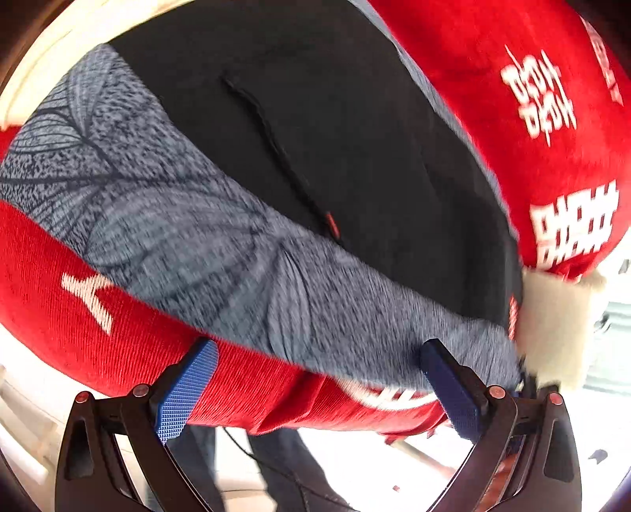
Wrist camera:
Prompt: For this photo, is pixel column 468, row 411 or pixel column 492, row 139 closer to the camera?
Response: pixel column 468, row 411

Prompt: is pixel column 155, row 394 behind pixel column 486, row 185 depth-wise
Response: no

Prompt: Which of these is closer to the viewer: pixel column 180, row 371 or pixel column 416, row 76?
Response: pixel column 180, row 371

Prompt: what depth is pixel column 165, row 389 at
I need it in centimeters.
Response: approx. 6.7 cm

